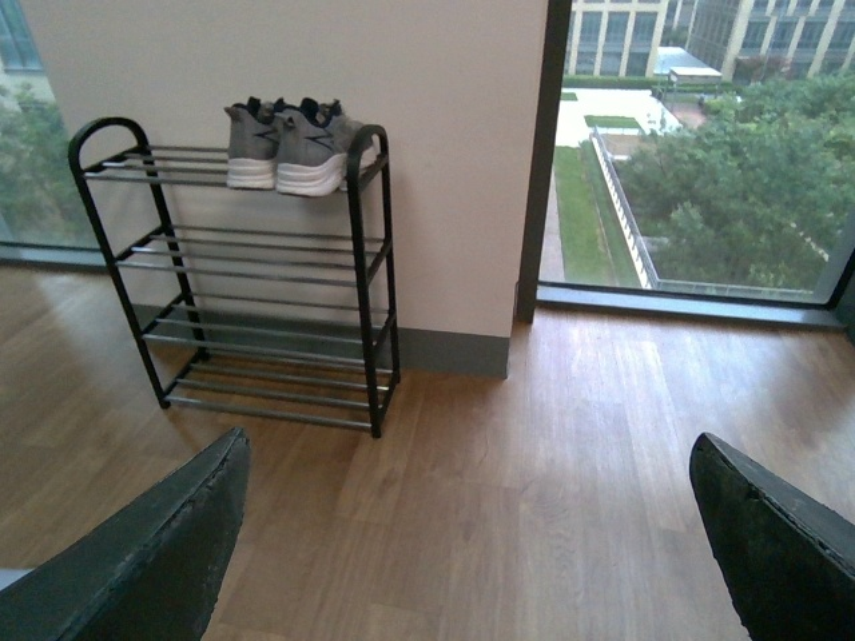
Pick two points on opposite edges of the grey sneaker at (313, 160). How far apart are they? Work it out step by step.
Physical size ≈ 13.3 cm
Edge pixels: (310, 195), (319, 105)
Size in pixels = √((319 − 310)² + (195 − 105)²) = 90 px
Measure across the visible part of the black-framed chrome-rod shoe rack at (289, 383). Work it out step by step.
Physical size ≈ 56.3 cm
Edge pixels: (110, 273), (394, 282)
Size in pixels = √((394 − 110)² + (282 − 273)²) = 284 px
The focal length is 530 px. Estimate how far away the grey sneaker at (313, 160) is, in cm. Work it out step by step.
Distance = focal length × physical size / size in pixels = 530 × 13.3 / 90 = 78.3 cm
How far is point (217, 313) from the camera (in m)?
1.21
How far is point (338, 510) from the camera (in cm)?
92.5
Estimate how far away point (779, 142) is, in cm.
116.2
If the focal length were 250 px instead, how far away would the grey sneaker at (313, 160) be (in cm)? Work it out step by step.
Distance = focal length × physical size / size in pixels = 250 × 13.3 / 90 = 36.9 cm
